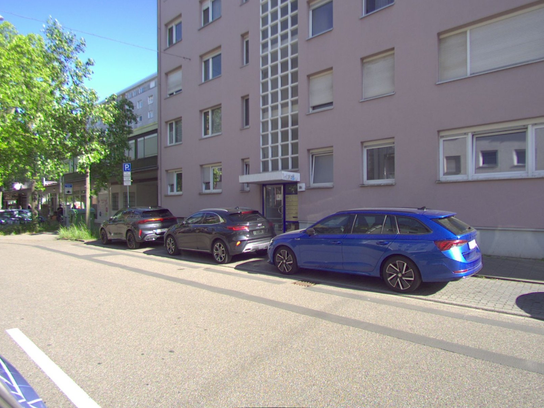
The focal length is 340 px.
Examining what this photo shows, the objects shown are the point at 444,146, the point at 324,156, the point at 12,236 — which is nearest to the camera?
the point at 444,146

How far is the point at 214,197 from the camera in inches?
654

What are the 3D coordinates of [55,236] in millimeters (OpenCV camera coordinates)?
(-12719, 1832, 20135)

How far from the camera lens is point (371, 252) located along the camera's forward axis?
636 cm

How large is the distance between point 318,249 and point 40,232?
22341mm

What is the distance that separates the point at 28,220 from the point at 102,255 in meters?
14.0

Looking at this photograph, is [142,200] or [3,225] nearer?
[3,225]

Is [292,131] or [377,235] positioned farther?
[292,131]

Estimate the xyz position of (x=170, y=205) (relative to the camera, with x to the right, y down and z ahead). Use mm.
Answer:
(-5728, 61, 19229)

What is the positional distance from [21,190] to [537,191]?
1990 inches

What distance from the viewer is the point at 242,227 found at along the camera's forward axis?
9.17 meters

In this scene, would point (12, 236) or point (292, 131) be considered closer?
point (292, 131)

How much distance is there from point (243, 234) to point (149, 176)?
15793 millimetres

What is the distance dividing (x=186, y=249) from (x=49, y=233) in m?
16.5

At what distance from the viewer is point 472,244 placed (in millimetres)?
5576

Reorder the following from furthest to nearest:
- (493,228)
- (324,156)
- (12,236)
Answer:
(12,236) > (324,156) > (493,228)

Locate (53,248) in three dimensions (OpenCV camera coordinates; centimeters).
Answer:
(-905, 180, 1420)

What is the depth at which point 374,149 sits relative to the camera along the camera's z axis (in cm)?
1121

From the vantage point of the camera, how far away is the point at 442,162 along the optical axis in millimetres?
9777

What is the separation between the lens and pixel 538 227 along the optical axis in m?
8.10

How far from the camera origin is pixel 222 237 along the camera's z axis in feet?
30.2

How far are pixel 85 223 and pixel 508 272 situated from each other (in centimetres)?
2018

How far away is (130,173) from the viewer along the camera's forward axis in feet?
59.0
